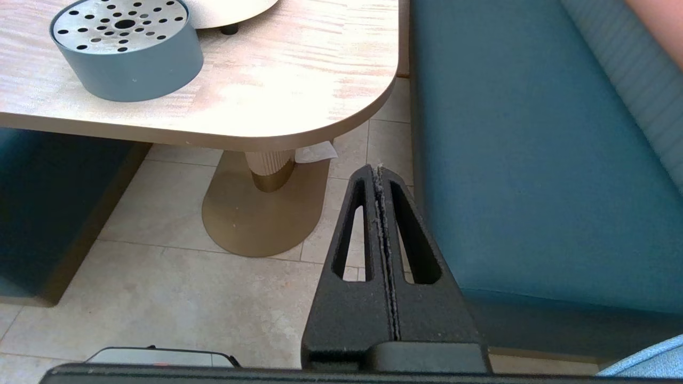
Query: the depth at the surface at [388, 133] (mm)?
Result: 1251 millimeters.
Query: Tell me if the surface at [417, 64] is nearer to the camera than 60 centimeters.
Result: No.
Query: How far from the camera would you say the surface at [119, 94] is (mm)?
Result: 316 millimeters.
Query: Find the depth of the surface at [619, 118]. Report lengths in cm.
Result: 75.1 centimeters.
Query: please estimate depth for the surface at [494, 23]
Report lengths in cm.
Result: 96.6 centimeters.
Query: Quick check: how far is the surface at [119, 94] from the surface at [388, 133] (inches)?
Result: 39.9 inches.
